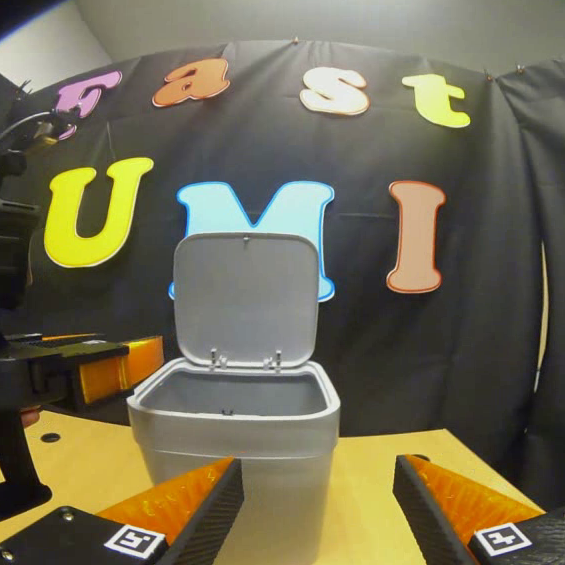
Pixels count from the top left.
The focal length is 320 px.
**Question:** the move from the lid at (246, 273) to the white desktop bin at (237, 400) in camera left/right, up/down, forward/back?
**Answer:** left: 2.8 centimeters, down: 20.3 centimeters, forward: 5.4 centimeters

**Question:** Is the width of the lid larger than 9 centimeters? Reply YES or NO.
**Answer:** YES

